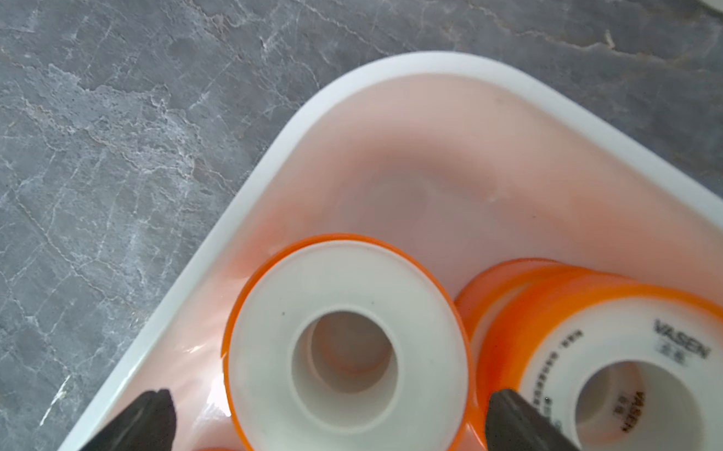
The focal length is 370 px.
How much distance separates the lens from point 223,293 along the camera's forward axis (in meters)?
0.12

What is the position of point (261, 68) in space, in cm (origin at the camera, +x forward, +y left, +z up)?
(16.7, 4.8, 7.0)

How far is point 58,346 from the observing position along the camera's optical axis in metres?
0.17

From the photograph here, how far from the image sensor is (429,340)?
0.350 feet

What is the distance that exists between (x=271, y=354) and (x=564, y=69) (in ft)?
0.52

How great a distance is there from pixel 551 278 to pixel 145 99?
187 millimetres

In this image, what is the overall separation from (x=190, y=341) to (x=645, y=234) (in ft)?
0.45

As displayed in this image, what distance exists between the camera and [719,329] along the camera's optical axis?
0.10 meters

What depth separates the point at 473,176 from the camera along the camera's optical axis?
0.15m

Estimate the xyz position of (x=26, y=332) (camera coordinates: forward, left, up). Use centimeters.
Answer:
(16.8, 16.4, -4.9)

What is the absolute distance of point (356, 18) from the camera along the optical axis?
6.55 inches

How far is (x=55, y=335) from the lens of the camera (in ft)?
0.55

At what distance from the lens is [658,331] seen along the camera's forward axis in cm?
10.7

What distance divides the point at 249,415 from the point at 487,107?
107 millimetres

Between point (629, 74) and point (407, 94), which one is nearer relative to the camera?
point (407, 94)

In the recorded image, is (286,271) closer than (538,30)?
Yes

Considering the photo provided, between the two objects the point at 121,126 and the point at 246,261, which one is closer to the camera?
the point at 246,261

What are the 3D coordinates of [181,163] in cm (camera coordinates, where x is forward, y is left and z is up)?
(16.8, 8.7, 2.8)

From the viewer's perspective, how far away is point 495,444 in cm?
10.0

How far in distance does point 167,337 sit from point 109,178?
0.11 metres

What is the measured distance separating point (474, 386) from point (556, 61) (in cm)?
13.1
